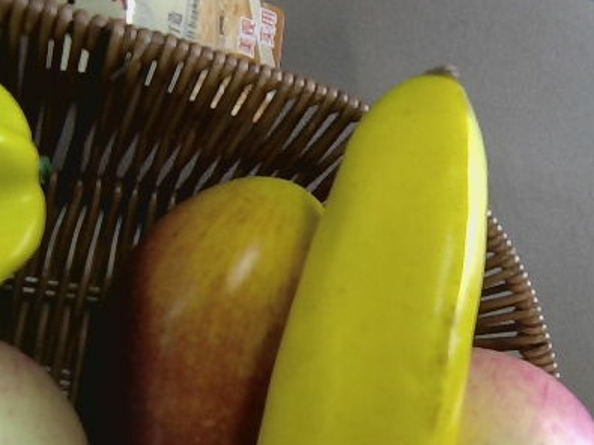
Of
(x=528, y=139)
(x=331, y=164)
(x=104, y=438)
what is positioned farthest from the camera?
(x=528, y=139)

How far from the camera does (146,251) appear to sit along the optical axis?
0.532 ft

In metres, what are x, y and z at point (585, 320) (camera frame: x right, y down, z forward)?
(0.118, 0.040, 0.285)

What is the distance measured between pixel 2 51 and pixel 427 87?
9.8cm

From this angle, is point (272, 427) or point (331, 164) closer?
point (272, 427)

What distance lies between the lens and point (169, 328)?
0.148 meters

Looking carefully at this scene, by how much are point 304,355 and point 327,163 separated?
3.19 inches

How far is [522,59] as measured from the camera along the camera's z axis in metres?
0.272

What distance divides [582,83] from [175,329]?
213 millimetres

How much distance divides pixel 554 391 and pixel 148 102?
0.415 feet

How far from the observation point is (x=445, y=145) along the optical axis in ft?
0.469

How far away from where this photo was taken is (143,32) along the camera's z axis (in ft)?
0.543

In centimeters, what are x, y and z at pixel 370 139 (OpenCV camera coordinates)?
(1.6, -1.8, 15.0)

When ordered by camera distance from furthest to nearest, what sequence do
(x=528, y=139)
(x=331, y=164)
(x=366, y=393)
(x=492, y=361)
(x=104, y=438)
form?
(x=528, y=139) → (x=331, y=164) → (x=492, y=361) → (x=104, y=438) → (x=366, y=393)

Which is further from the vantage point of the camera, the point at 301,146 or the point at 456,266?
the point at 301,146

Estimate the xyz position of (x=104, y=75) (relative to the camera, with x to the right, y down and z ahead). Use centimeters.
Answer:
(-4.7, -3.6, 16.9)

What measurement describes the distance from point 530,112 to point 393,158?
0.496 ft

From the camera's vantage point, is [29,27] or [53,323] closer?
[29,27]

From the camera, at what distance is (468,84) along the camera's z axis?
26.1cm

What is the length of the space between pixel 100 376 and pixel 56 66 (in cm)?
7.4

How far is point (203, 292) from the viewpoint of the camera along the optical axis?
0.149m

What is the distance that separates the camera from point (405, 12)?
250 millimetres

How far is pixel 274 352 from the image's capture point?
14.8 cm
